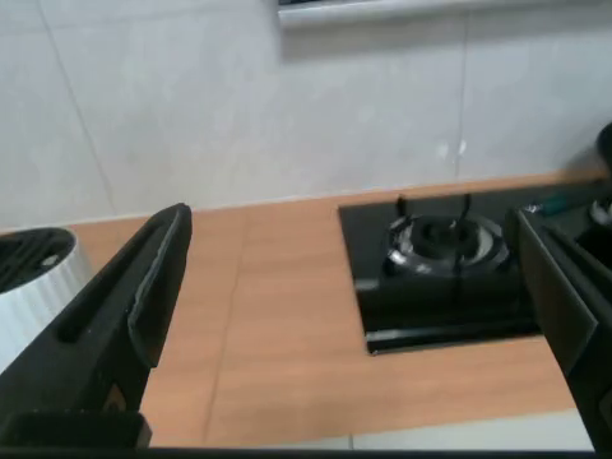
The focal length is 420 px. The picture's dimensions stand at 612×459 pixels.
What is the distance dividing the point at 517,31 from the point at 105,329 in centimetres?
94.3

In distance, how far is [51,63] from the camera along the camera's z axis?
80.3 cm

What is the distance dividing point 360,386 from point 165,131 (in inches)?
26.20

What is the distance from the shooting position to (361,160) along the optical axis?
3.050 ft

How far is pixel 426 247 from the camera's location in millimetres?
662

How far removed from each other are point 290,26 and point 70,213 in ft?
2.16

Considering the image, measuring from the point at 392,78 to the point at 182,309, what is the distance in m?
0.60

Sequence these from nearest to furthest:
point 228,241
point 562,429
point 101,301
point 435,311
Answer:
point 101,301 < point 562,429 < point 435,311 < point 228,241

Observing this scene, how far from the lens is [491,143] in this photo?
92.0 cm

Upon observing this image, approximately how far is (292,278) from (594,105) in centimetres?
77.8

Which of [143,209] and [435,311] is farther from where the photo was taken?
[143,209]

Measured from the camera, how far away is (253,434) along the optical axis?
0.44 meters

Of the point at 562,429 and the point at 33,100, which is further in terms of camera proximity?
the point at 33,100

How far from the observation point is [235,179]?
3.083 feet

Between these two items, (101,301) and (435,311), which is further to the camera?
(435,311)

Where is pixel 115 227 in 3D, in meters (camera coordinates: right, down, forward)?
(-0.411, -0.004, 0.906)

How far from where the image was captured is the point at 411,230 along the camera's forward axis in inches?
27.97

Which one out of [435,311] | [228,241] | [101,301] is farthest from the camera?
[228,241]

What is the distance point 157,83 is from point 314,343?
60.6cm

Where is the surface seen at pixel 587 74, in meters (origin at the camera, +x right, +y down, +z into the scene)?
(0.594, -0.327, 0.847)

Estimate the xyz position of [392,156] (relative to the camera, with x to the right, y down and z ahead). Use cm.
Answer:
(19.4, -16.6, 92.7)

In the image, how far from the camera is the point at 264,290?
641mm

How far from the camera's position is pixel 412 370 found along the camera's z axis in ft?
1.58
